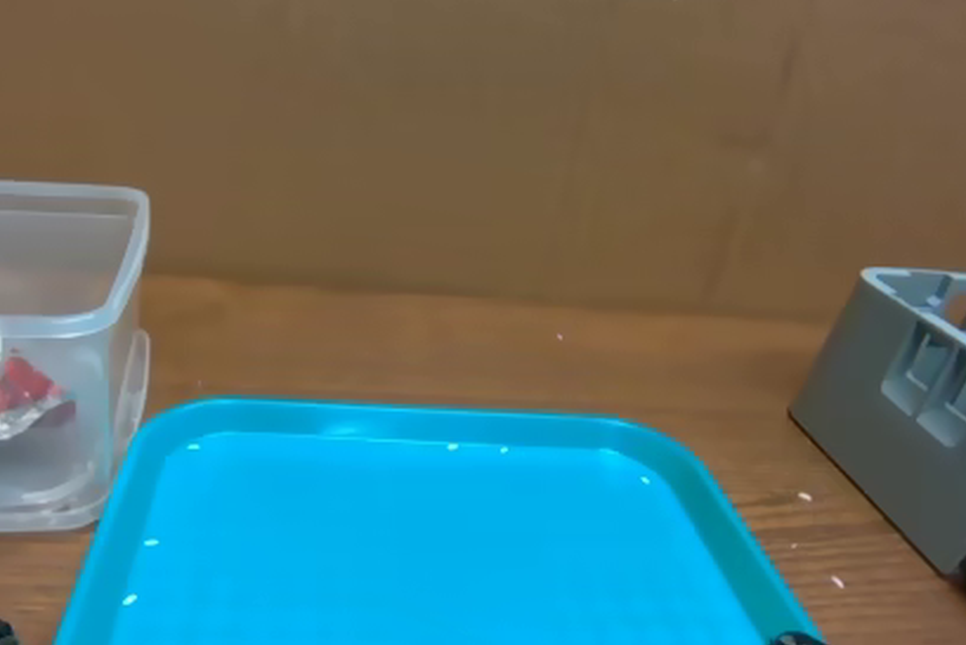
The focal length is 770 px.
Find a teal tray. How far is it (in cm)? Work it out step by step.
Location: (431, 610)
Opposite edges: (72, 607), (797, 607)
Size in the image = 797 - 72 = 725 px
True size: about 30.0 cm
Depth = focal length * true size / size in the image = 770 * 30.0 / 725 = 31.9 cm
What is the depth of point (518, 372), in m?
0.527
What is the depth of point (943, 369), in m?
0.400
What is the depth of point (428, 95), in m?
0.548
